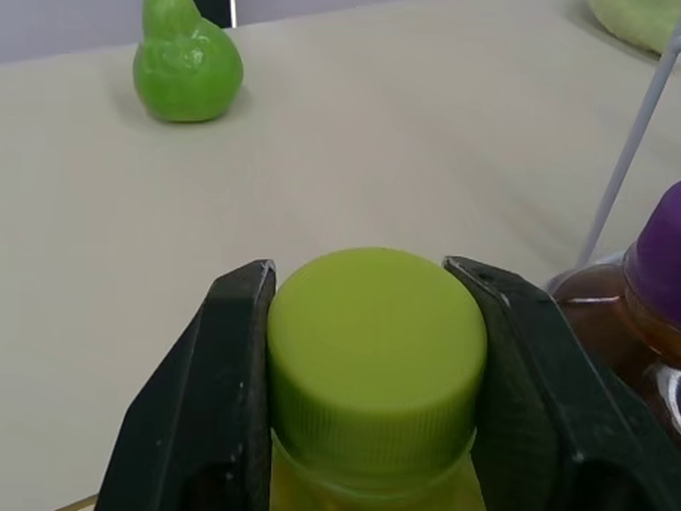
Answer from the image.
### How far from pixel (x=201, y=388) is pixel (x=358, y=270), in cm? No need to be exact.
3 centimetres

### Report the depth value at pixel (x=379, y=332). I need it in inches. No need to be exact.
3 inches

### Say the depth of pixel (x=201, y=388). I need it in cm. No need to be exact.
6 centimetres

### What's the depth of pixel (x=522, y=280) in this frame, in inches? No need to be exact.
3 inches

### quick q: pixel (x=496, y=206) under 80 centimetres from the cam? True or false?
true

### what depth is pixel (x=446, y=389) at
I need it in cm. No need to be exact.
7 centimetres

